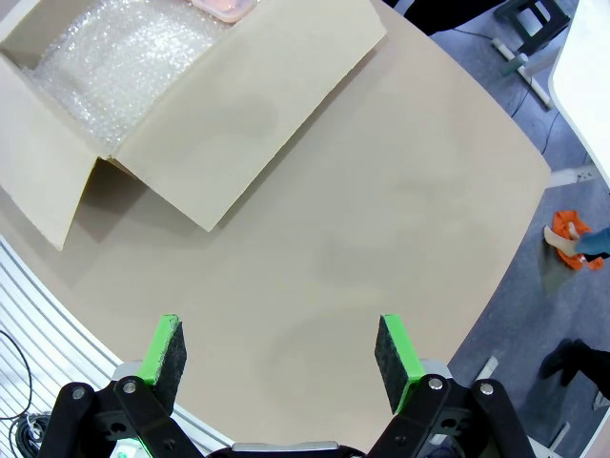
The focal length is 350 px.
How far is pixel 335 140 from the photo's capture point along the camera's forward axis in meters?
0.403

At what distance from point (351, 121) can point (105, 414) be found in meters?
0.398

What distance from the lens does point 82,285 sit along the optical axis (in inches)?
13.73

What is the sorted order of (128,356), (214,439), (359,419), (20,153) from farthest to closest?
(214,439) → (359,419) → (128,356) → (20,153)

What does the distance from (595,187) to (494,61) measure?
1.029 metres

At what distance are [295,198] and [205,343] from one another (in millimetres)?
196

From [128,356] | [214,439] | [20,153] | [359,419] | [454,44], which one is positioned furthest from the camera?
[454,44]

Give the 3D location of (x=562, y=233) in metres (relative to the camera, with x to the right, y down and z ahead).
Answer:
(1.361, -0.013, 1.473)

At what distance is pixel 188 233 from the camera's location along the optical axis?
1.223 feet

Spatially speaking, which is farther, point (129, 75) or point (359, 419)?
point (359, 419)

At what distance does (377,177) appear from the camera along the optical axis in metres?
0.411

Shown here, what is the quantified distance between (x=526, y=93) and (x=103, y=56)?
78.80 inches

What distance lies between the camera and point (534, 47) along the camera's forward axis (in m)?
1.435

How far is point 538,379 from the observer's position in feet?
4.800

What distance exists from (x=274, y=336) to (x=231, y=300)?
0.066 metres

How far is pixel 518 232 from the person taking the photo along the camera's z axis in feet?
1.472

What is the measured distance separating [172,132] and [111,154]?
0.196 feet

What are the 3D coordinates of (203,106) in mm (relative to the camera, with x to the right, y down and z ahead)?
(-96, -121, 298)

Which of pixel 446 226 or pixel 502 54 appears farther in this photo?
pixel 502 54

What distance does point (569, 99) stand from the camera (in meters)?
0.501

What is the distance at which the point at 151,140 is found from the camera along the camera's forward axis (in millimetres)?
280

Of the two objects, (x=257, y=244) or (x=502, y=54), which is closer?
(x=257, y=244)

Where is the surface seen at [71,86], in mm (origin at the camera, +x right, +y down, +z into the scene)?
(-301, -191, 339)
